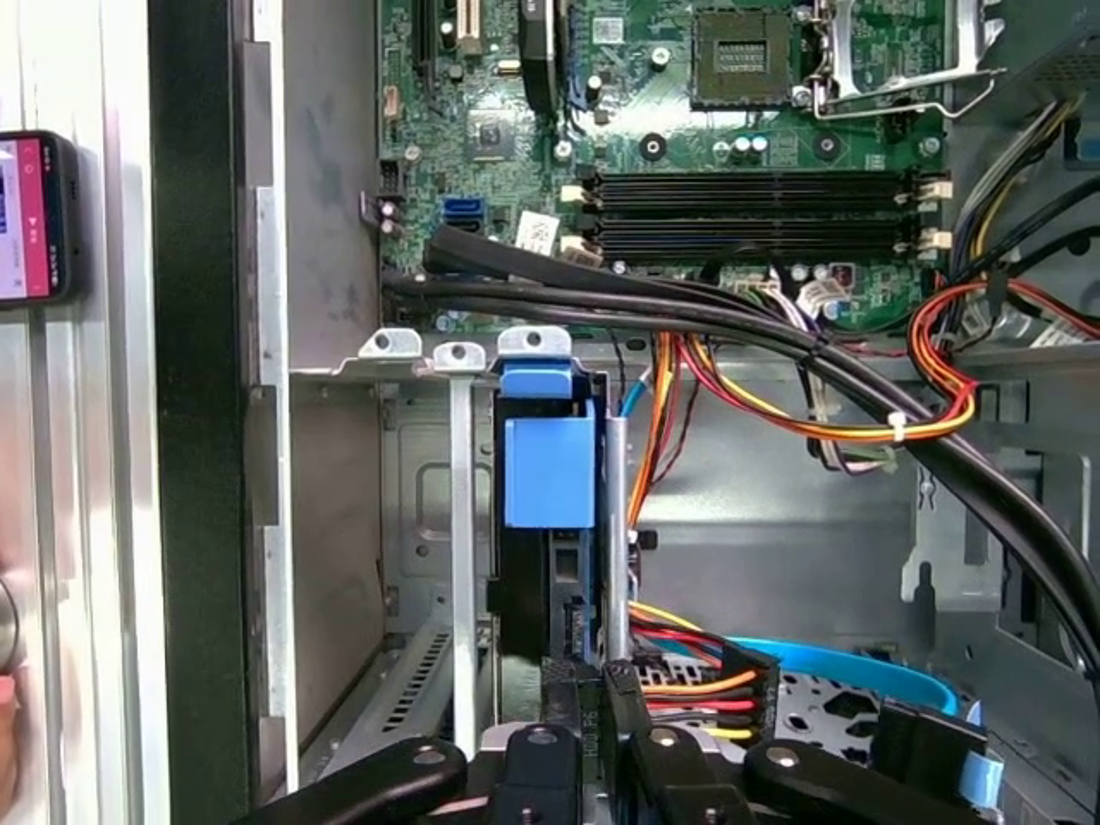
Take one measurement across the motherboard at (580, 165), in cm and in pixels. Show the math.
True size: about 24.3 cm
Endpoints: (382, 165), (944, 165)
Apparent size = 944 - 382 = 562 px
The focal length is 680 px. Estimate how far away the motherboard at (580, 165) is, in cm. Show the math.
Distance = focal length * true size / apparent size = 680 * 24.3 / 562 = 29.4 cm
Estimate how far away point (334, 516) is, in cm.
25.4
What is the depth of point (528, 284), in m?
0.234
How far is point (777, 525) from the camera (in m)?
0.317
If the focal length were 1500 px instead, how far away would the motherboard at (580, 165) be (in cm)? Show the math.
Distance = focal length * true size / apparent size = 1500 * 24.3 / 562 = 64.9 cm
